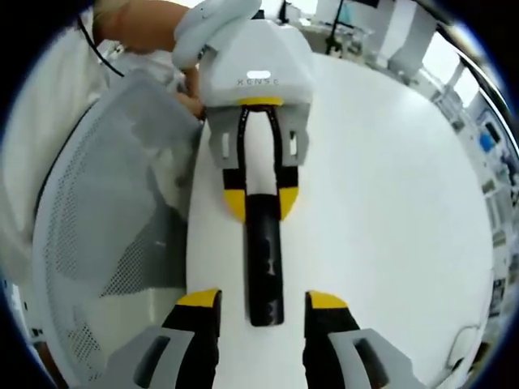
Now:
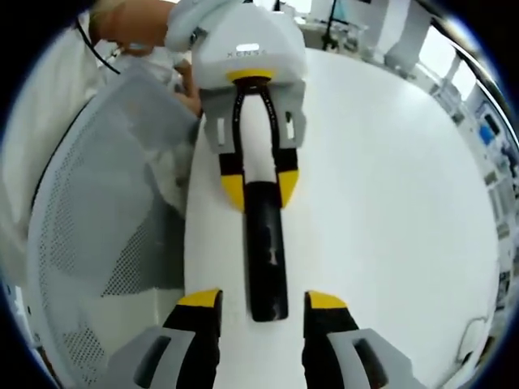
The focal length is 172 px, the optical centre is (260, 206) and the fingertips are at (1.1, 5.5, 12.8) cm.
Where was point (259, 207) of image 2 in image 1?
[260, 219]
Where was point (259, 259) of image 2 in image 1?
[258, 269]
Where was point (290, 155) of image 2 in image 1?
[292, 172]
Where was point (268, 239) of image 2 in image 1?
[266, 251]
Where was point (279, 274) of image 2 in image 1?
[277, 283]
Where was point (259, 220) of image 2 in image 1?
[258, 231]
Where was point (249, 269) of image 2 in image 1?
[248, 277]
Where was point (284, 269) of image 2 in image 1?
[281, 278]
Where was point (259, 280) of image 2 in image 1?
[258, 287]
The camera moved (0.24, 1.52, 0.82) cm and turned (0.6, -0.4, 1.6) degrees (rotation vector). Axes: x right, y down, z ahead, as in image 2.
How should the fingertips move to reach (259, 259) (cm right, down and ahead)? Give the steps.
Match in image 1: (258, 269)
Lens distortion: too large to triangulate
Depth by eye ≈ 17.2 cm
Right of the camera ≈ -0.1 cm
Down from the camera ≈ 5.5 cm
Offset = (right, down, depth) - fingertips = (-0.1, 5.5, 17.2) - (1.1, 5.5, 12.8) = (-1.2, 0.0, 4.4) cm
Is that point where the fingertips would close? no
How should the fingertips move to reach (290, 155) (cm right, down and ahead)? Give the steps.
Match in image 1: (292, 172)
Lens distortion: small
Without the rotation = (292, 172) rotated by (-0.6, 0.4, -1.6) degrees = (292, 173)
Disparity in y = 173 - 155 = 18 px
Pixels from centre = 173 - 206 = -33 px
Depth = (focal length · move down - pixels from centre · move ahead) / disparity = (172 · 1.52 - (-33) · 0.82) / 18 = (261.44 - (-27.06)) / 18 = 288.5 / 18 = 16.0 cm
Right of the camera ≈ 2.9 cm
Down from the camera ≈ -5.0 cm
Offset = (right, down, depth) - fingertips = (2.9, -5.0, 16.0) - (1.1, 5.5, 12.8) = (1.8, -10.5, 3.2) cm
Is that point where the fingertips would close? no
